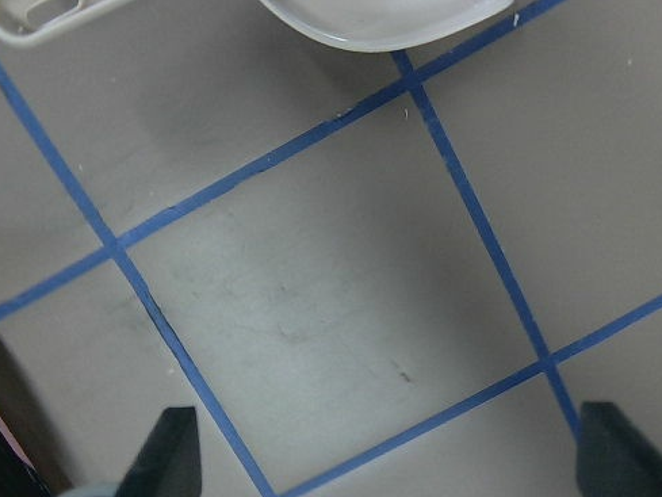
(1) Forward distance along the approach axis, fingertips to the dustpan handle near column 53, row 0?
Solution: ~28.2 cm
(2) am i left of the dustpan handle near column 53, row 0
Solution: no
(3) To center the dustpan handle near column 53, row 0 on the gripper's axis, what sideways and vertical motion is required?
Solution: left: 20.6 cm and up: 14.9 cm
